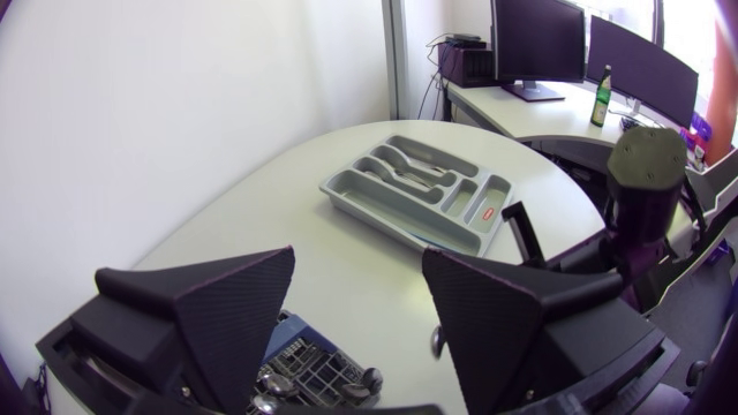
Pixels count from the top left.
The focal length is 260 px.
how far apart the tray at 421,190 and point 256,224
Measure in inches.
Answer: About 15.0 inches
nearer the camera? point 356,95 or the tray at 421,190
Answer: The tray at 421,190
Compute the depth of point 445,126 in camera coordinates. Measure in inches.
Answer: About 33.1 inches
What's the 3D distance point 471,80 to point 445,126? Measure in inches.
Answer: About 18.7 inches
